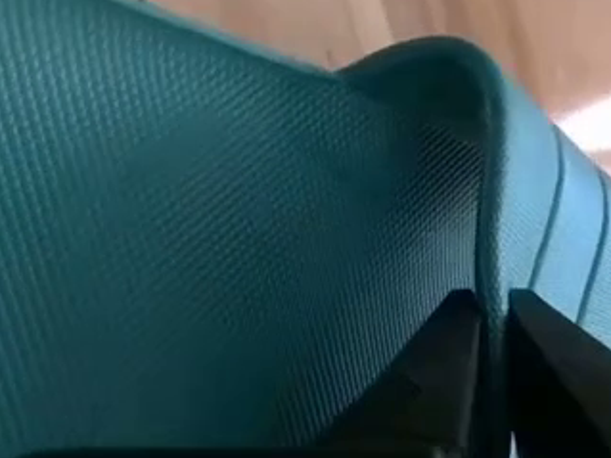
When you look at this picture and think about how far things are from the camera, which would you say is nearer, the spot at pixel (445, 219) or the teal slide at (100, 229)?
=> Closer: the teal slide at (100, 229)
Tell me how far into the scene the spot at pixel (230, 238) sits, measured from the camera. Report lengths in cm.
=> Maybe 13.9 centimetres.
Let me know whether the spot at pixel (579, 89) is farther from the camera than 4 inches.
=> Yes.
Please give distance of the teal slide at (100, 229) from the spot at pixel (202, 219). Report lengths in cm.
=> Roughly 1.9 centimetres.
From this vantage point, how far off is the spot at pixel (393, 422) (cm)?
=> Approximately 6.3 centimetres.
